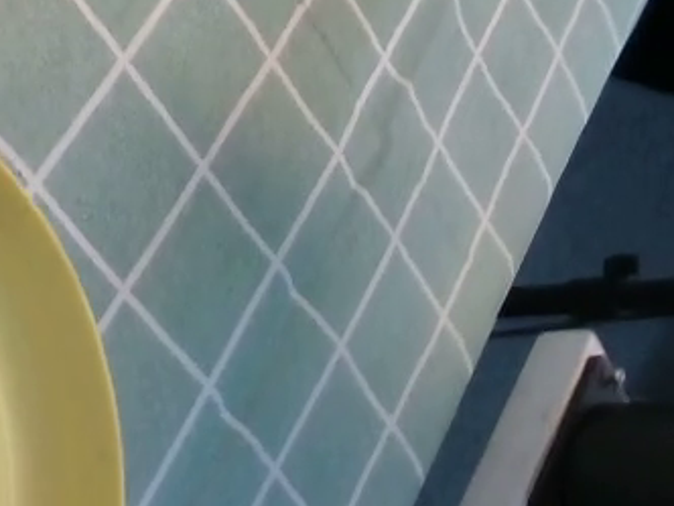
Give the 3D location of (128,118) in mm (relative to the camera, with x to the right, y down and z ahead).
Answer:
(-60, -39, 357)

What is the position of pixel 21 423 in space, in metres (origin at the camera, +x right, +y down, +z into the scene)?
(-0.079, 0.043, 0.302)

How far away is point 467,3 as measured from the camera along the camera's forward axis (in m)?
0.528

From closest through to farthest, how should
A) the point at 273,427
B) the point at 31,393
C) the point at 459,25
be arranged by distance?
the point at 31,393 < the point at 273,427 < the point at 459,25

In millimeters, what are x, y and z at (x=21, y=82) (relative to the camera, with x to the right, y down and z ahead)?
(-84, -45, 326)

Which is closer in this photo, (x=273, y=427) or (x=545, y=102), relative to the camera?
(x=273, y=427)

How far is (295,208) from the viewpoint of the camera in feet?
1.366

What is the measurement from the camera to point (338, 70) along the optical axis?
1.466 feet

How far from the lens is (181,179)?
1.222 ft

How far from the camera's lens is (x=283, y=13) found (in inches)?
16.71

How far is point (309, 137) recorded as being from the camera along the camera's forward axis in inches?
16.85

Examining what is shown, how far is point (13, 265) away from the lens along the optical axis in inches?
11.74

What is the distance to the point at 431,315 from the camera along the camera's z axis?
1.566 ft

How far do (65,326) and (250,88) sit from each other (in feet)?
0.423

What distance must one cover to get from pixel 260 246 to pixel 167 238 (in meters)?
0.044

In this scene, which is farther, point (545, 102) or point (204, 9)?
point (545, 102)

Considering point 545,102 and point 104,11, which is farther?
point 545,102

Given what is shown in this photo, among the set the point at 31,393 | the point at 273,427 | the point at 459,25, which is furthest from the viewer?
the point at 459,25

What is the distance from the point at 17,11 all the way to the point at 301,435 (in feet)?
0.532

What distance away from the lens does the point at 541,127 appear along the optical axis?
22.47 inches

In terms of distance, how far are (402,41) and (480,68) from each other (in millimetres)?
58

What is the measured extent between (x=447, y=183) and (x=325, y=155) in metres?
0.081

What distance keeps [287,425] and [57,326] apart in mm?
113
